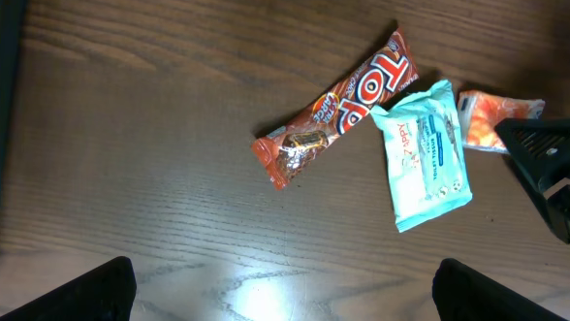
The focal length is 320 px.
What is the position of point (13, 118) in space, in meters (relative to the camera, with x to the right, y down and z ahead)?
(-0.243, -0.037, 0.277)

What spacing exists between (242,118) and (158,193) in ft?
0.35

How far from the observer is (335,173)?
314mm

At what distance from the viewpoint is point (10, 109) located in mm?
273

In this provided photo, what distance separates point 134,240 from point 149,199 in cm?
4.4

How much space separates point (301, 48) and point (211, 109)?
0.10 metres

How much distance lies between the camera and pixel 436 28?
0.31 metres

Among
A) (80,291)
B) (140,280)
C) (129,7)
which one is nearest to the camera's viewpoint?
(80,291)

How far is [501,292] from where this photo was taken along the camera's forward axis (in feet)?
0.23

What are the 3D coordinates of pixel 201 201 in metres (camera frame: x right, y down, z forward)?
(-0.081, 0.039, 0.304)

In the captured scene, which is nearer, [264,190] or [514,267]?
[264,190]

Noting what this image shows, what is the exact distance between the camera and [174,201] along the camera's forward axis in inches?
11.86

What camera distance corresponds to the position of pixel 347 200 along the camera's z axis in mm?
319

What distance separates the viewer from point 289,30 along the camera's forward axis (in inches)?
11.51

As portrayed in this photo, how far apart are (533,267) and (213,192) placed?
1.198 ft

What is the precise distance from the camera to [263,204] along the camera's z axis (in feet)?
1.02

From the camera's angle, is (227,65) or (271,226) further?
(271,226)

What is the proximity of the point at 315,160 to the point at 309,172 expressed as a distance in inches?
0.50

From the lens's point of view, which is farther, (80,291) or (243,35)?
(243,35)

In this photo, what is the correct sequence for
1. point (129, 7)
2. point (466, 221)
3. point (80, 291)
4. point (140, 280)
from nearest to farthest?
1. point (80, 291)
2. point (129, 7)
3. point (140, 280)
4. point (466, 221)

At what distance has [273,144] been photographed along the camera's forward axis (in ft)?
0.93

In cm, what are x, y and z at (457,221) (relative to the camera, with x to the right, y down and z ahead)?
(18.4, 6.5, 33.5)

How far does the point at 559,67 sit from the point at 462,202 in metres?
0.18
